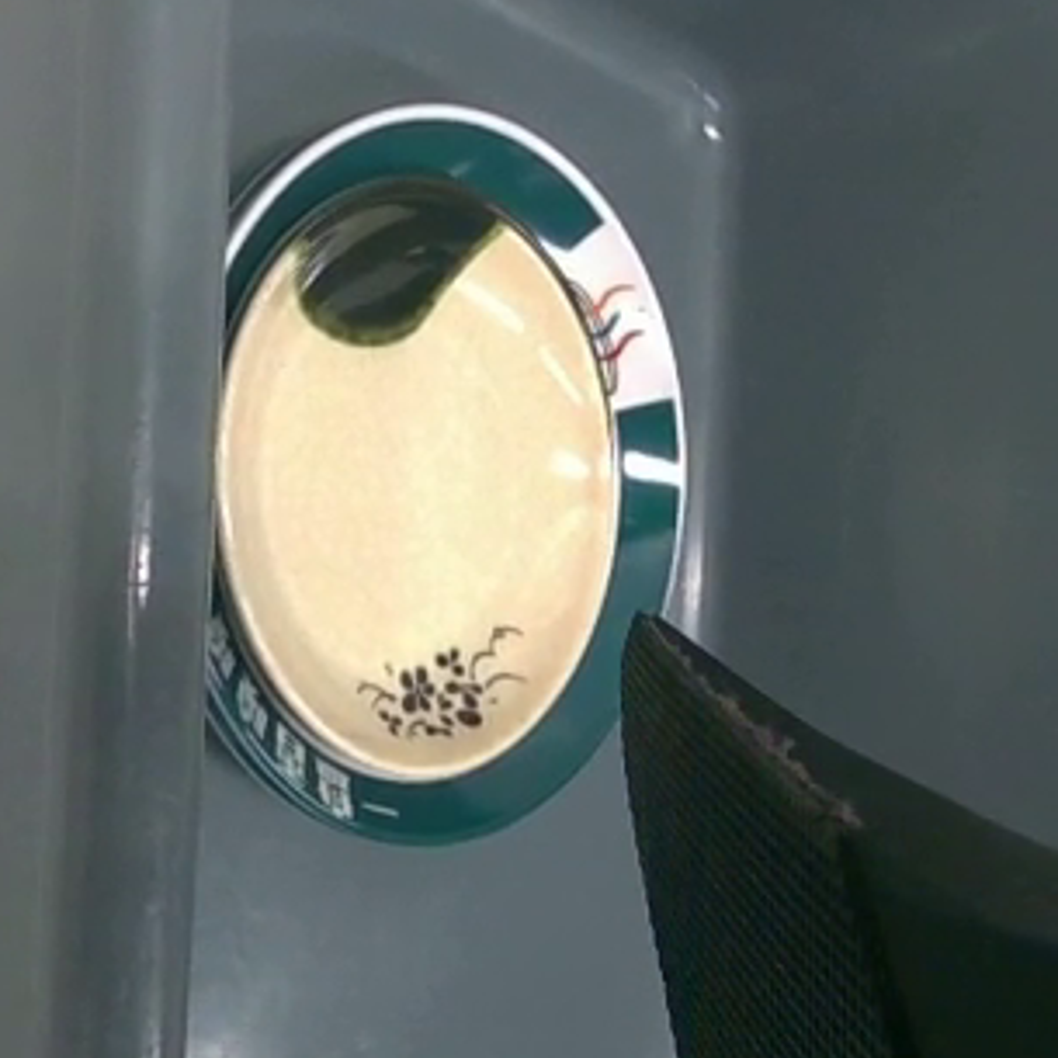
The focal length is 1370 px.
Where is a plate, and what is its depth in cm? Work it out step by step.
Pixel: (449, 473)
Edge pixels: (436, 842), (464, 107)
Apparent size = √((464 - 436)² + (842 - 107)²) = 736 px
Actual size ≈ 19.7 cm
Distance = focal length · actual size / apparent size = 1370 · 19.7 / 736 = 36.7 cm
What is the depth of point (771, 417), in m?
0.48
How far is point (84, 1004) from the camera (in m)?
0.17
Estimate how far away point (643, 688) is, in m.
0.14
